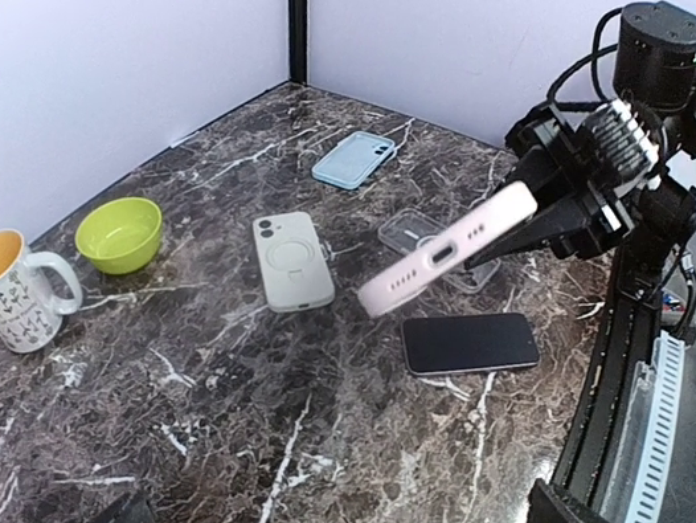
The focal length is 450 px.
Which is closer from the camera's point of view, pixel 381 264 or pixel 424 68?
pixel 381 264

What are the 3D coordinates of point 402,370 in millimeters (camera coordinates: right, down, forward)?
(55, 108, 443)

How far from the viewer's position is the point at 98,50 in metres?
0.552

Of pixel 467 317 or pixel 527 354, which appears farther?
pixel 467 317

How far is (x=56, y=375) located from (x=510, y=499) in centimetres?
47.1

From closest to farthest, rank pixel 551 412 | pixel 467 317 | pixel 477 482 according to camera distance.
1. pixel 477 482
2. pixel 551 412
3. pixel 467 317

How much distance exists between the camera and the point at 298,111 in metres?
0.821

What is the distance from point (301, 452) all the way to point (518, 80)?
70.1 cm

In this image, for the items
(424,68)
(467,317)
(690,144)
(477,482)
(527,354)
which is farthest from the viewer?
(424,68)

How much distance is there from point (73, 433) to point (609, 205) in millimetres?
487

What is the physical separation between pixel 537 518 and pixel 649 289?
0.570 m

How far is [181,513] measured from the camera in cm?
32.7

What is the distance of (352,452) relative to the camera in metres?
0.379

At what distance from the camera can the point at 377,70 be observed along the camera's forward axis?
2.925 ft

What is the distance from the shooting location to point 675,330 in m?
0.486

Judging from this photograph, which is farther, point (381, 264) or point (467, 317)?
point (381, 264)

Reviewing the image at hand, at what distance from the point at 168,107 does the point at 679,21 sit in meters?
0.741

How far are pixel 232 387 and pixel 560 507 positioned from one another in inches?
15.09

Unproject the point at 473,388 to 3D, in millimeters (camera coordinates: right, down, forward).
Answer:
(125, 125, 429)

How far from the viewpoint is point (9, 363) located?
410 millimetres

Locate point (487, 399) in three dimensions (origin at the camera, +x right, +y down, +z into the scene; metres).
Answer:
(0.139, 0.135, 0.421)

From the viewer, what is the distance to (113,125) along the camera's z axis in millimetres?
634

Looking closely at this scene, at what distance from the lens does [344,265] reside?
0.541 meters
